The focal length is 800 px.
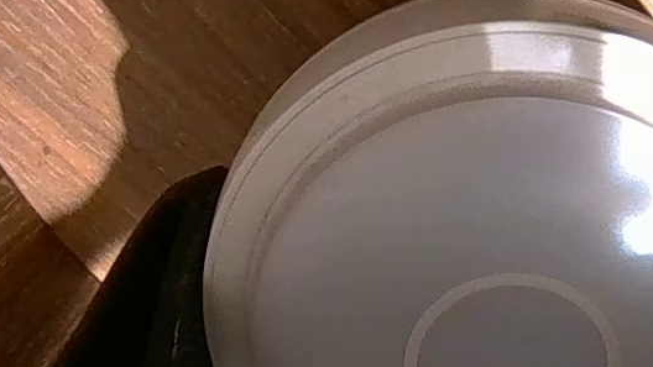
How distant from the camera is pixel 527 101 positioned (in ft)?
0.261

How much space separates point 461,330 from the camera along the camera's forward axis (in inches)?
3.49

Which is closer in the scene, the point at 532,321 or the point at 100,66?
the point at 532,321

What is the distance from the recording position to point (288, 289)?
0.091 metres

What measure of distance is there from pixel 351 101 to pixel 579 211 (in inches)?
1.05

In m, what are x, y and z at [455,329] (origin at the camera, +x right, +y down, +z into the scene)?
(0.015, 0.016, 0.089)

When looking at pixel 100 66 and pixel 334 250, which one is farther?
pixel 100 66

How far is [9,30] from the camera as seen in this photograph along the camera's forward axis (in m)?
0.158

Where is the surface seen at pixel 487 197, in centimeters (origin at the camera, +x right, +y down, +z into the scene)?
(1.7, 0.1, 8.3)

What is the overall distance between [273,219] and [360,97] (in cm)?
1.7

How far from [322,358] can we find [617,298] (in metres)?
0.034

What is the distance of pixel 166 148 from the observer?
164 mm

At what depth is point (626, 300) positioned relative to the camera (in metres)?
0.085

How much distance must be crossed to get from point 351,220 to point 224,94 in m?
0.075

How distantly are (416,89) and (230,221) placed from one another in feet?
0.087

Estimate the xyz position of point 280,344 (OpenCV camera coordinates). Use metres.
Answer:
(-0.005, 0.019, 0.094)

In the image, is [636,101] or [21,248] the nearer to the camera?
[636,101]

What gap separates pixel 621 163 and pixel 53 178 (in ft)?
0.422

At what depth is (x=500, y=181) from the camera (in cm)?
8.2

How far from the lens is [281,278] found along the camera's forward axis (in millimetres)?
91

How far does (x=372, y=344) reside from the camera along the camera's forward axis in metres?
0.091
